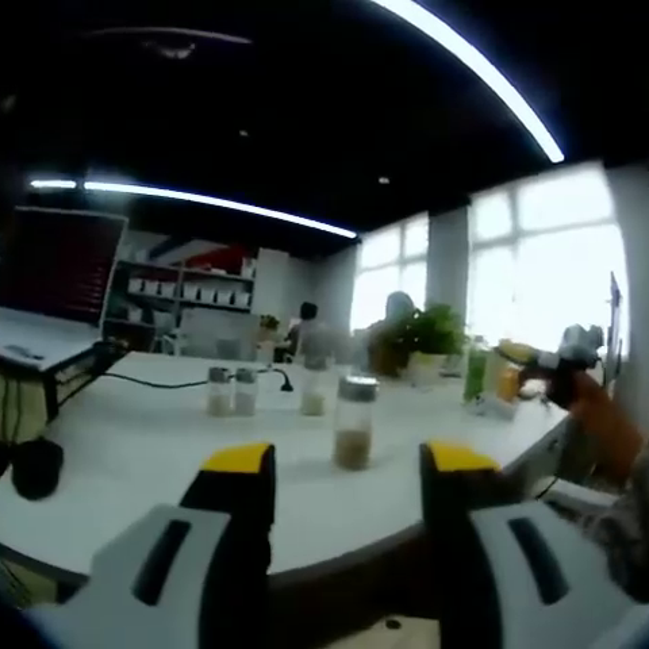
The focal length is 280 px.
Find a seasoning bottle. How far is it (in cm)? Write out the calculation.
Pixel: (358, 391)
Opposite edges: (335, 420), (372, 424)
Size in the image = √((372 - 335)² + (424 - 420)²) = 37 px
True size ≈ 4.8 cm
Depth = focal length · true size / size in the image = 280 · 4.8 / 37 = 36.3 cm
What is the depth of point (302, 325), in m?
3.119
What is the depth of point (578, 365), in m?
0.338
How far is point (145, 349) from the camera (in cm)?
400.2
